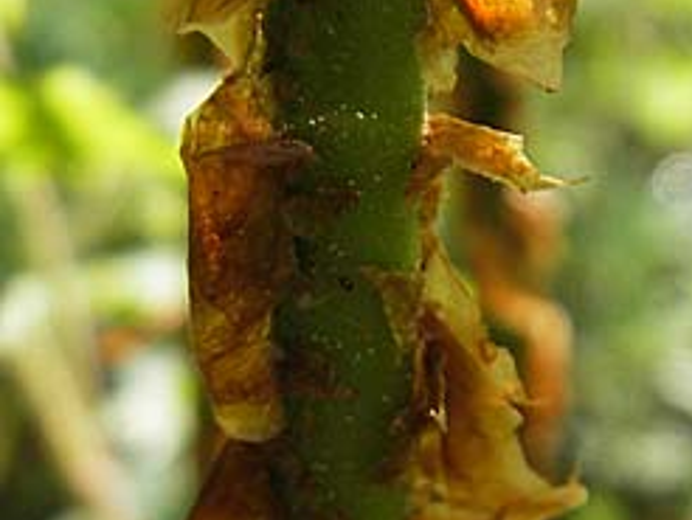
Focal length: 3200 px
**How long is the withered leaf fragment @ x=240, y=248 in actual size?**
12 mm.

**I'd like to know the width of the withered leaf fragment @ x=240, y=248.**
3 mm.

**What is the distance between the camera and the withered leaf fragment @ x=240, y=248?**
105 mm.

